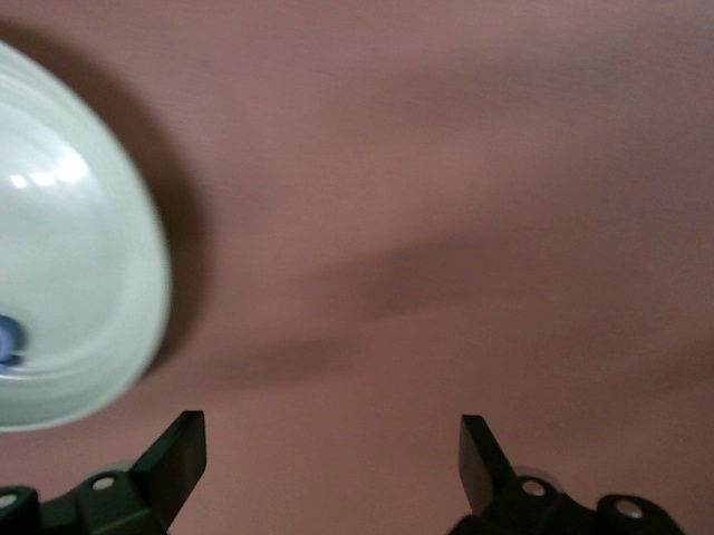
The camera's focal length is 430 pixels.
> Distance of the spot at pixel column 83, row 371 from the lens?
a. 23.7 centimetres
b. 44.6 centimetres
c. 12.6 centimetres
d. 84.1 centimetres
a.
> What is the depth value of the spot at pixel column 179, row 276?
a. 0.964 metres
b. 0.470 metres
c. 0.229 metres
c.
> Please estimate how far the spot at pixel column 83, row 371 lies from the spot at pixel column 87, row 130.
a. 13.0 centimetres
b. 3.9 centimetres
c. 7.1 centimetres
a.
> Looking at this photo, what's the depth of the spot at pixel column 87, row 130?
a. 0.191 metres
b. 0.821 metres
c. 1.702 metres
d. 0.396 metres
a.
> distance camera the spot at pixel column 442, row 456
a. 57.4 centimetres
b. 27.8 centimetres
b.
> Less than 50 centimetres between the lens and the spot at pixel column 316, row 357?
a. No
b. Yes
b.
